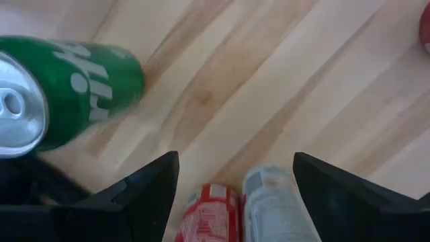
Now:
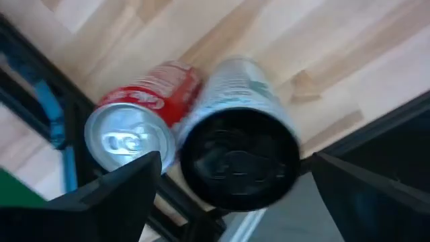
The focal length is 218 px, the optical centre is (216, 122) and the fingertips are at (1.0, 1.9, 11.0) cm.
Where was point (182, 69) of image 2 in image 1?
[223, 201]
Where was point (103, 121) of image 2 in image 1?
out of view
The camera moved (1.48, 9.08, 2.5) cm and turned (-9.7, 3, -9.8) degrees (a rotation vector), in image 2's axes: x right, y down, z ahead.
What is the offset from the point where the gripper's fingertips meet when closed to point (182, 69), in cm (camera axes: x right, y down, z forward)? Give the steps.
In image 1: (223, 201)
Lens distortion: small
With the camera's turn undone = (223, 201) rotated by (9.7, -3, 9.8) degrees = (202, 161)
Parallax in y = 161 − 69 = 92 px
Pixels from centre = 161 − 122 = 39 px
Depth = (focal length × move down − pixels from centre × move ahead) ÷ parallax = (218 × 9.08 − 39 × 2.5) ÷ 92 = (1979.44 − 97.5) ÷ 92 = 1881.94 ÷ 92 = 20.5 cm
Right of the camera = (x − centre x) × depth ÷ focal length = (182 − 216) × 20.5 ÷ 218 = -3.2 cm
Down from the camera = (y − centre y) × depth ÷ focal length = (69 − 122) × 20.5 ÷ 218 = -5.0 cm
Offset = (right, down, depth) − fingertips = (-3.2, -5.0, 20.5) − (1.0, 1.9, 11.0) = (-4.2, -6.9, 9.5) cm
Between the fingers? no
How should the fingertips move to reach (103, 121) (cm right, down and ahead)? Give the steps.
In image 1: out of view, so can't triangulate
Depth ≈ 13.3 cm
Right of the camera = (x − centre x) × depth ÷ focal length = (103 − 216) × 13.3 ÷ 218 = -6.9 cm
Down from the camera = (y − centre y) × depth ÷ focal length = (121 − 122) × 13.3 ÷ 218 = -0.1 cm
Offset = (right, down, depth) − fingertips = (-6.9, -0.1, 13.3) − (1.0, 1.9, 11.0) = (-7.9, -2.0, 2.3) cm
Between the fingers? no
